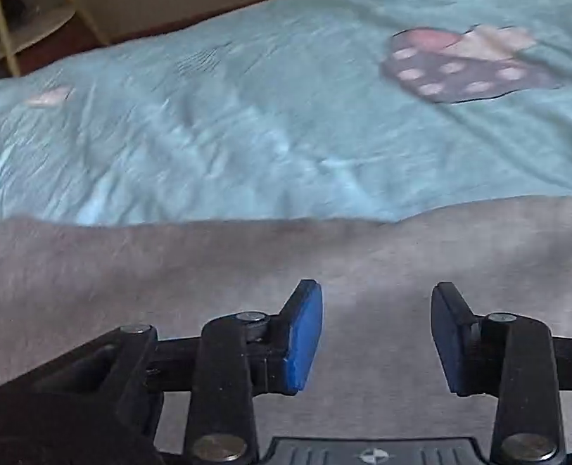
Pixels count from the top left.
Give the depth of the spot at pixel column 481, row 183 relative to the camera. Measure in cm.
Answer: Around 28.3 cm.
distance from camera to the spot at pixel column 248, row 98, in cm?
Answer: I'd estimate 41.4 cm.
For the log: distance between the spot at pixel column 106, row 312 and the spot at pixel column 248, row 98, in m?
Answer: That's roughly 0.218 m.
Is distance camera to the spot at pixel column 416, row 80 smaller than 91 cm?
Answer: yes
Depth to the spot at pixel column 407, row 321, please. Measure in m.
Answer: Around 0.224 m.
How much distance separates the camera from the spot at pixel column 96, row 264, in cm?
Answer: Roughly 29.6 cm.
